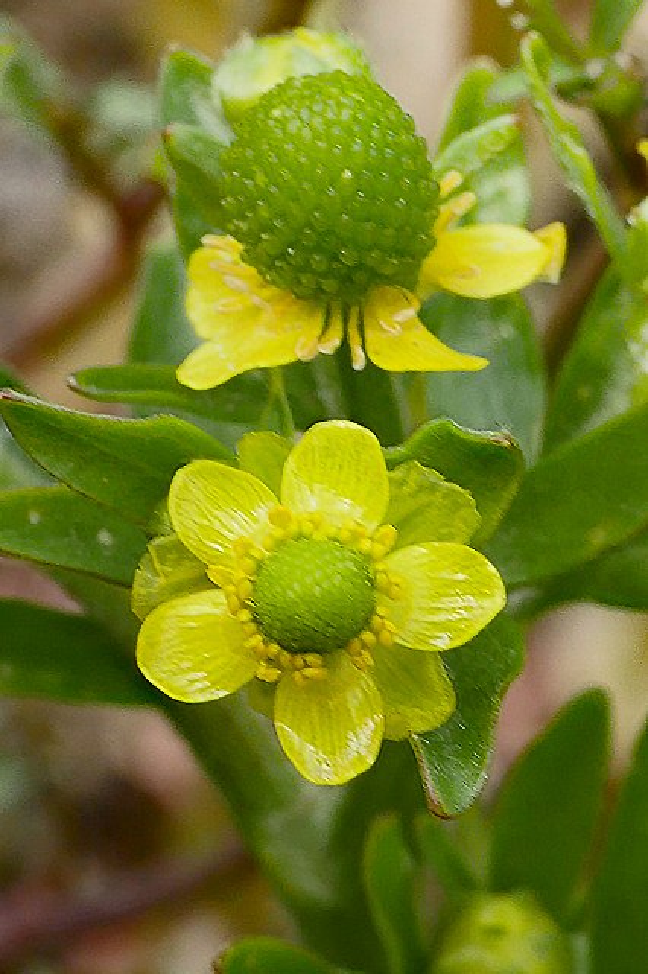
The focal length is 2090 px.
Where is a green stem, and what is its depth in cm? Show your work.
Location: (276, 801)
Opposite edges: (75, 572), (382, 971)
Span in the image = √((382 − 75)² + (971 − 572)²) = 503 px
Real span ≈ 1.5 cm
Distance = focal length × real span / span in the image = 2090 × 1.5 / 503 = 6.2 cm
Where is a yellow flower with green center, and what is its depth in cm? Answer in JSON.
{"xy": [343, 239], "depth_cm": 5.5}
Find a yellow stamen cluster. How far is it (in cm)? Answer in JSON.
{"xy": [265, 547], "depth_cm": 5.3}
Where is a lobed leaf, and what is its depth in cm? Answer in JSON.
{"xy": [572, 149], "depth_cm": 5.9}
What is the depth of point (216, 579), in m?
0.05
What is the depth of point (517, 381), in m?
0.06
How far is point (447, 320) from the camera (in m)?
0.06
